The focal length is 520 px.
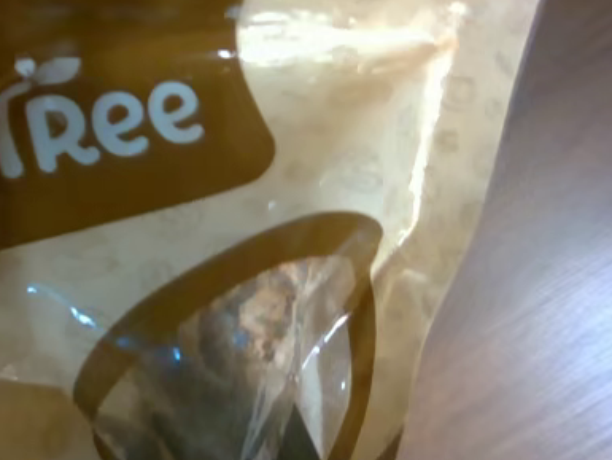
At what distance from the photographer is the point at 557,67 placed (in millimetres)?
253

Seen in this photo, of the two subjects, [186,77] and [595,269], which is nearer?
[186,77]

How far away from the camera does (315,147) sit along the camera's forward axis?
25.2cm

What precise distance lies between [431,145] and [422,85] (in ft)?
0.095

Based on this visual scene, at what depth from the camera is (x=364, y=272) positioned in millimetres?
264

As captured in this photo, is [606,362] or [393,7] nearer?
[393,7]

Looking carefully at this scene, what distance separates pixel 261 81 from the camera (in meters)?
0.246

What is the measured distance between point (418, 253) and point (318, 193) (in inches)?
2.30

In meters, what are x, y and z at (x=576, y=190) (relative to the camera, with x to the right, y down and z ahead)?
(0.124, -0.018, 0.261)

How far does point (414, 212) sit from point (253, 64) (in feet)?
0.347

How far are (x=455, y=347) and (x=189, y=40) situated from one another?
0.655 feet

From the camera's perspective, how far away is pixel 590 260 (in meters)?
0.265

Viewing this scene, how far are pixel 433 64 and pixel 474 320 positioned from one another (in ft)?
0.412

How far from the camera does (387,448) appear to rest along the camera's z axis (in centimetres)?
28.0

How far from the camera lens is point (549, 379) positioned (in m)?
0.274

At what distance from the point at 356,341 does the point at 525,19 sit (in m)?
0.170

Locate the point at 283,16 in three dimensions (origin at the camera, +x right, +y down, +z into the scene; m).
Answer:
(-0.011, -0.101, 0.245)

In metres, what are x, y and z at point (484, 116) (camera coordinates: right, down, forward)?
(0.082, -0.053, 0.257)

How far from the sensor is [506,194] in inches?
10.28

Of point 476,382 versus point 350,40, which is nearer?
point 350,40

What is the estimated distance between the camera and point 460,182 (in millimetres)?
261
